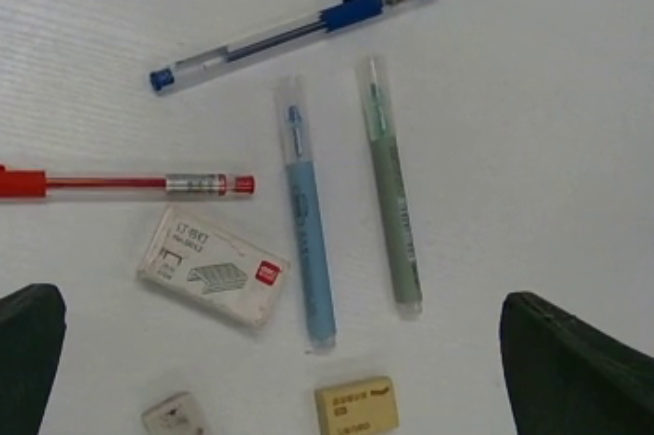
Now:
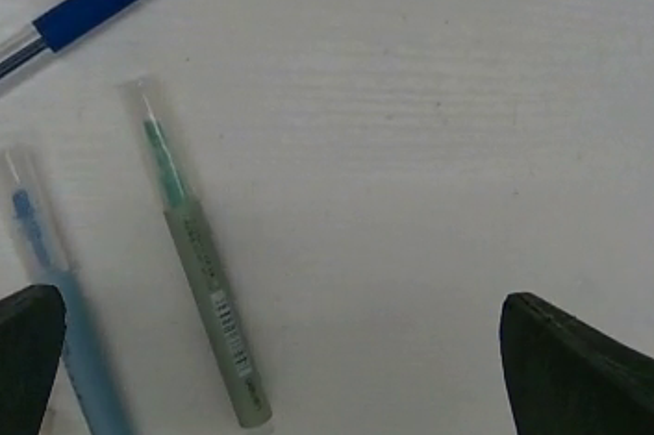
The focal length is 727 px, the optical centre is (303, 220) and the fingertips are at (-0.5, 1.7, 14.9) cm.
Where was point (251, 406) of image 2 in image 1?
[411, 285]
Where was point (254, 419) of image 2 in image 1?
[412, 296]
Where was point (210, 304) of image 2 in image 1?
[395, 205]
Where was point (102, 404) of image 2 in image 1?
[318, 259]
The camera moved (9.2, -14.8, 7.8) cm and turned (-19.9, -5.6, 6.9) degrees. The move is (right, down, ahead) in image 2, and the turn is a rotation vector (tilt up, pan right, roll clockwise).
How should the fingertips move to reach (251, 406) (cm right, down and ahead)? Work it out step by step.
In image 1: (411, 285)
Lens distortion: small
With the camera's turn undone = (411, 285) rotated by (19.9, 5.6, -6.9) degrees = (482, 8)
Shift in y = 8 - 406 = -398 px
Pixels from centre = 8 - 220 = -212 px
Depth = (focal length * move down - pixels from centre * move ahead) / shift = (727 * (-14.8) - (-212) * 7.8) / (-398) = (-10759.6 - (-1653.6)) / (-398) = -9106 / (-398) = 22.9 cm
Right of the camera = (x - centre x) * depth / focal length = (251 - 303) * 22.9 / 727 = -1.6 cm
Down from the camera = (y - centre y) * depth / focal length = (406 - 220) * 22.9 / 727 = 5.9 cm
From the fingertips = (right, down, depth) - fingertips = (-1.6, 5.9, 22.9) - (-0.5, 1.7, 14.9) = (-1.1, 4.2, 8.0) cm
Between the fingers? no
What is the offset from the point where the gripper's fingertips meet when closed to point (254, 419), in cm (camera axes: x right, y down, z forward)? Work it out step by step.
In image 1: (412, 296)
Lens distortion: small
With the camera's turn undone = (412, 296) rotated by (19.9, 5.6, -6.9) degrees = (484, 20)
Shift in y = 20 - 419 = -399 px
Pixels from centre = 20 - 220 = -200 px
Depth = (focal length * move down - pixels from centre * move ahead) / shift = (727 * (-14.8) - (-200) * 7.8) / (-399) = (-10759.6 - (-1560)) / (-399) = -9199.6 / (-399) = 23.1 cm
Right of the camera = (x - centre x) * depth / focal length = (254 - 303) * 23.1 / 727 = -1.6 cm
Down from the camera = (y - centre y) * depth / focal length = (419 - 220) * 23.1 / 727 = 6.3 cm
From the fingertips = (right, down, depth) - fingertips = (-1.6, 6.3, 23.1) - (-0.5, 1.7, 14.9) = (-1.1, 4.6, 8.2) cm
Between the fingers? no
